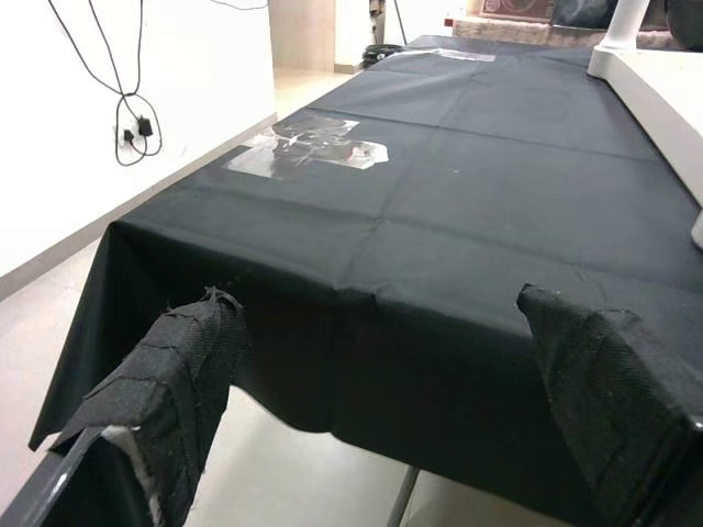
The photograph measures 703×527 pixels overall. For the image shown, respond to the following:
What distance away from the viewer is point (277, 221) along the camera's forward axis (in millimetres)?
286

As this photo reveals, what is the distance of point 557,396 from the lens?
0.09 meters

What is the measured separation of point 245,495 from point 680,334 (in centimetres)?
82.2

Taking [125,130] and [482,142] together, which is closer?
[482,142]

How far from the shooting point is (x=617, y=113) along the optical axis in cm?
50.8

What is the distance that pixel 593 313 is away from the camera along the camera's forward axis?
0.08 m

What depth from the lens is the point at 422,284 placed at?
0.779 ft

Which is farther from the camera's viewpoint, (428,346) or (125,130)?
(125,130)

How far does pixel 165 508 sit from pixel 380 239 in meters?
0.21

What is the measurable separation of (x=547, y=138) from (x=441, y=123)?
105 millimetres

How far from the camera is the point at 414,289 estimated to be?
0.23m

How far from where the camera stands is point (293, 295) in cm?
24.7

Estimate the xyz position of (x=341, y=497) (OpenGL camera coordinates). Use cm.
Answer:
(-2.4, -43.5, -83.3)

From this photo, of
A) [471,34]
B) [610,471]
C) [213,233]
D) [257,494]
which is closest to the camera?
[610,471]

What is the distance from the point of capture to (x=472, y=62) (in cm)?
70.0

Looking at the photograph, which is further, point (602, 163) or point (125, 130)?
point (125, 130)

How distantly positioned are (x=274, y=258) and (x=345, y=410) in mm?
100

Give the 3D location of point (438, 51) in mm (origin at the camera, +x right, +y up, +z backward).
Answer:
(146, 369, -756)

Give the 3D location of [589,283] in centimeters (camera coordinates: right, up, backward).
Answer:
(13.0, -1.0, -24.3)

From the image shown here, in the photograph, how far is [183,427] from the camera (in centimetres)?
7.3

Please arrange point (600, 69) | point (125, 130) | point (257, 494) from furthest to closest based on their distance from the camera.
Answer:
point (125, 130)
point (257, 494)
point (600, 69)

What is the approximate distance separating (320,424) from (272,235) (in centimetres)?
12.3

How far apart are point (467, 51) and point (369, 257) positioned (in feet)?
2.19
